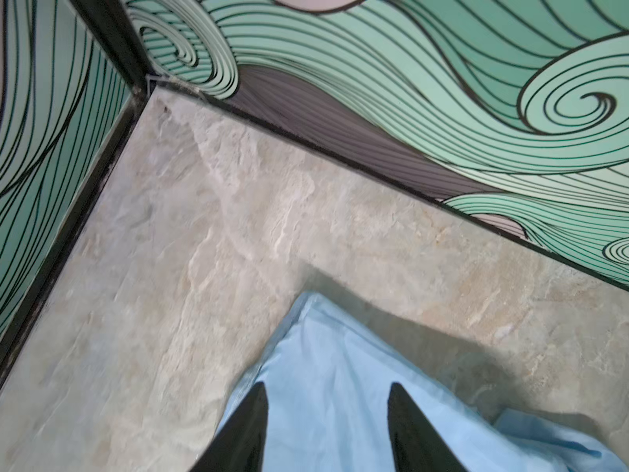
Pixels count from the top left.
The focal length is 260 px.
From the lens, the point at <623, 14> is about 15.8 cm away.
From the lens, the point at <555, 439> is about 32.1 cm away.
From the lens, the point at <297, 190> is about 34.8 cm away.
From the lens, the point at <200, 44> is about 29.9 cm away.
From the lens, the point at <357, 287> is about 33.9 cm away.
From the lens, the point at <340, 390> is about 29.8 cm away.
